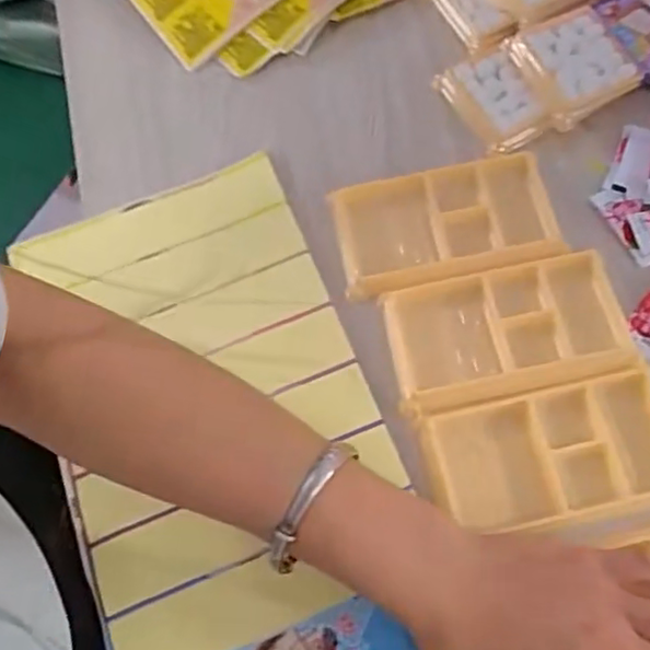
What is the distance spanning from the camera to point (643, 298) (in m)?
0.391

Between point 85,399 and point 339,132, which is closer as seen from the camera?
point 85,399

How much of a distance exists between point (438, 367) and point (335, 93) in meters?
0.215

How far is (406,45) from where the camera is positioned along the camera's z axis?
0.495 m

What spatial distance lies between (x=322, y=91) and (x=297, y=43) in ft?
0.133

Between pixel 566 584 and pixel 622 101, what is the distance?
0.325 metres

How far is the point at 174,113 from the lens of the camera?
0.510 m

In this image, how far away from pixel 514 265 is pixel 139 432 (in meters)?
0.235

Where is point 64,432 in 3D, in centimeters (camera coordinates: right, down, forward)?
(-11.1, 4.7, 30.5)

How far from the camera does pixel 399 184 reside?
0.438 metres

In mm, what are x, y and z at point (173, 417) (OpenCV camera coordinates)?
(-63, 39, 294)

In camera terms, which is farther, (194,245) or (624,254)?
(194,245)

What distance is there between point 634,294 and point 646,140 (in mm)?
122

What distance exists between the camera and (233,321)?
0.422m

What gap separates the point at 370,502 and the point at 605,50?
0.351 m

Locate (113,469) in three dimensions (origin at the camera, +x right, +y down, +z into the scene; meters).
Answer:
(-0.093, 0.064, 0.312)

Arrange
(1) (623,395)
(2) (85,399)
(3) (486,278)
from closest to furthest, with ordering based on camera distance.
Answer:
(2) (85,399)
(1) (623,395)
(3) (486,278)

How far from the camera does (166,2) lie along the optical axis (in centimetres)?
52.7

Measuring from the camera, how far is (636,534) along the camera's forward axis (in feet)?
1.079

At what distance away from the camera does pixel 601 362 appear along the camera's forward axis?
0.370m

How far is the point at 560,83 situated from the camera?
0.452 meters

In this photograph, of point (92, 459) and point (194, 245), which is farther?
point (194, 245)

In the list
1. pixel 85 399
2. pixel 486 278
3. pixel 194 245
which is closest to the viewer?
pixel 85 399
